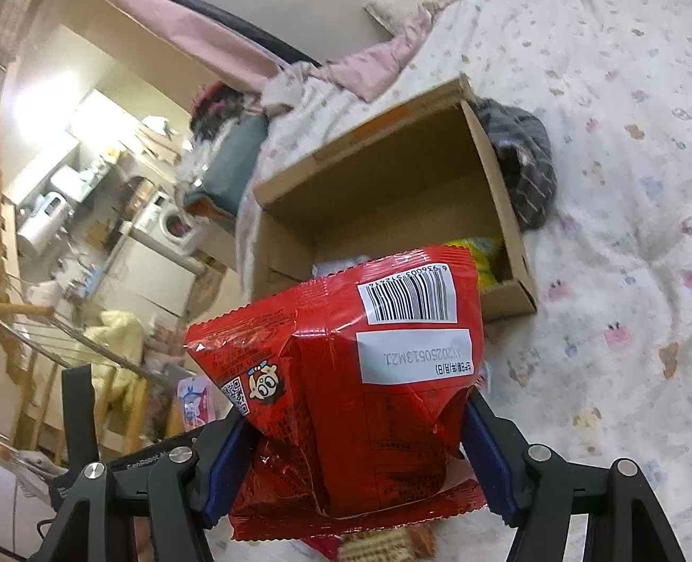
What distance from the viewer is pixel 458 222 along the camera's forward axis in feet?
1.090

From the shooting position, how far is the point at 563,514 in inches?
1.76

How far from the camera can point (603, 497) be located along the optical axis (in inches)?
1.96

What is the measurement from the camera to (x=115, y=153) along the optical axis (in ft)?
7.900

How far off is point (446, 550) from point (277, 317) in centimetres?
21.6

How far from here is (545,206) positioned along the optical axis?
27.7cm

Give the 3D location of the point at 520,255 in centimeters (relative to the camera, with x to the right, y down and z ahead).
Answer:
(12.9, -2.1, 21.8)

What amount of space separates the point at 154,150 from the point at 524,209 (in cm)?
333.2

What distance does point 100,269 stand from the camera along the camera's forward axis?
210.9cm

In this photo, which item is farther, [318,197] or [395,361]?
[318,197]

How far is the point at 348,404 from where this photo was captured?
8.8 centimetres

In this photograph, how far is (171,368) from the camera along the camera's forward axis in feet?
5.245

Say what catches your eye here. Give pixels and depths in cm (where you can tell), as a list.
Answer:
- cardboard box (400, 186): 37.1 cm
- bed (663, 217)
- red bag (352, 376): 8.7 cm

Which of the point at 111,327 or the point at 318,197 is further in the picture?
the point at 111,327

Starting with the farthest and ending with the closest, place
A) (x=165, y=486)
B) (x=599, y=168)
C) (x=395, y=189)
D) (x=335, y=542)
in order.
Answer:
(x=395, y=189) → (x=599, y=168) → (x=335, y=542) → (x=165, y=486)

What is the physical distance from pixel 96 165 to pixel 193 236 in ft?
8.463

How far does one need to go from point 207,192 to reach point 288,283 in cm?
36.2

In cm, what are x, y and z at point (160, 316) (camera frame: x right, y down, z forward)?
(-152.6, 26.7, 235.4)
